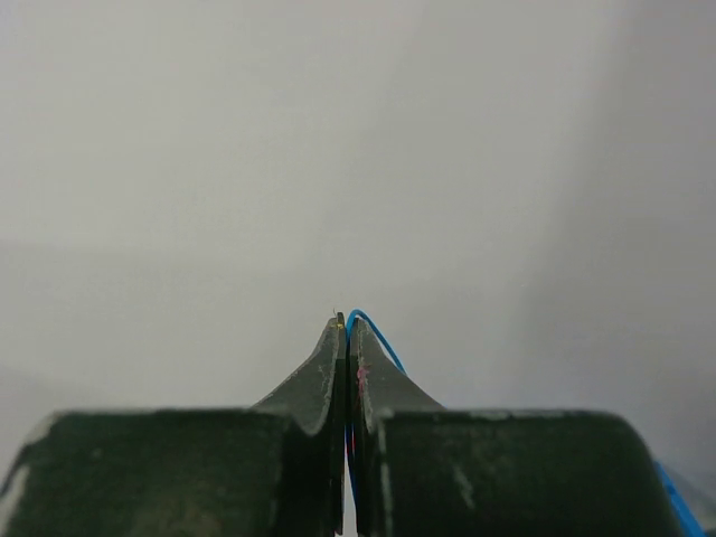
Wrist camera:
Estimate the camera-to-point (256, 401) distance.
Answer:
roughly 0.508 metres
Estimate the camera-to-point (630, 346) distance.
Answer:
roughly 0.448 metres
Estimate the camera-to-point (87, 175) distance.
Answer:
roughly 0.410 metres
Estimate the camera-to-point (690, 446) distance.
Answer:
roughly 0.497 metres
